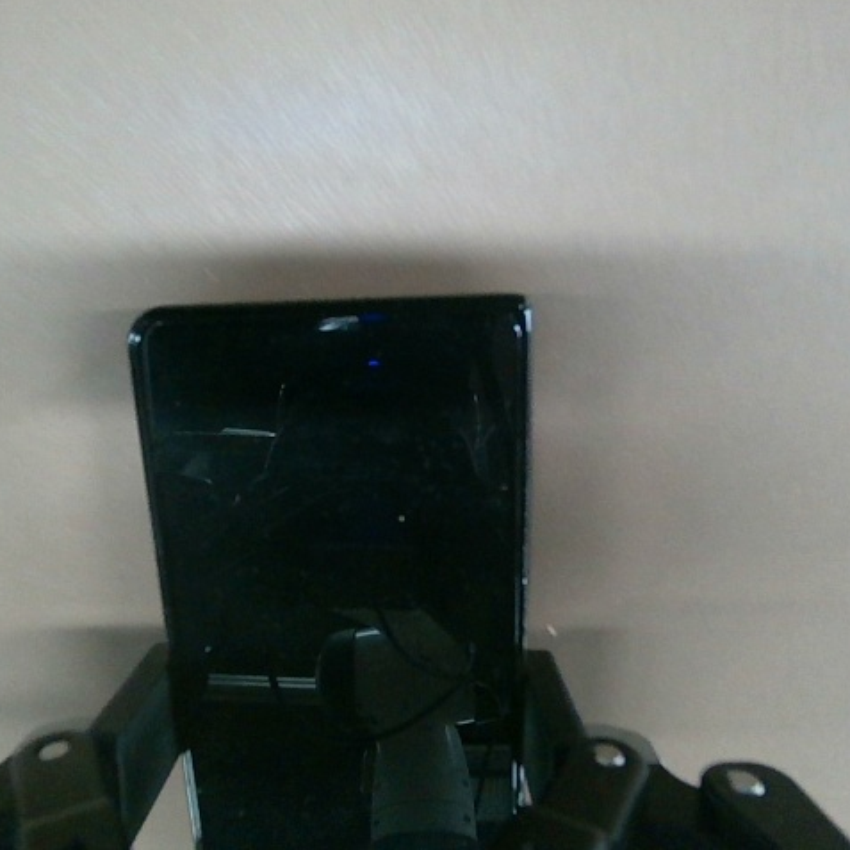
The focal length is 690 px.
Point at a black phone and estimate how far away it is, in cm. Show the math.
Location: (334, 444)
Edge pixels: (160, 579), (525, 568)
Size in the image = sqrt((525 - 160)^2 + (579 - 568)^2) = 365 px
True size: about 6.8 cm
Distance = focal length * true size / size in the image = 690 * 6.8 / 365 = 12.9 cm
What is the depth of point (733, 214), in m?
0.13
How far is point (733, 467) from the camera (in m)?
0.14
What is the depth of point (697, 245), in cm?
13.3
